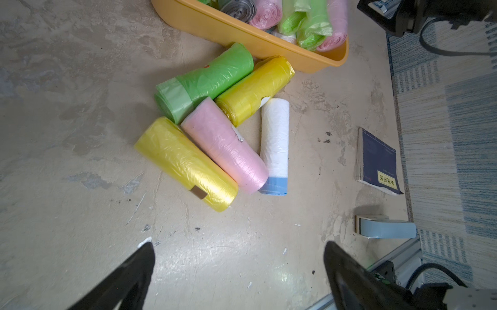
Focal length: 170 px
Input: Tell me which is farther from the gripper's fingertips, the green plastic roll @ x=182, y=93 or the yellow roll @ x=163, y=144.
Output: The green plastic roll.
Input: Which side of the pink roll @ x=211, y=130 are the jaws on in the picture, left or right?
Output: Right.
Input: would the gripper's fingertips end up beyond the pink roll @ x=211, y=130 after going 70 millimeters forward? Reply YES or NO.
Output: NO.
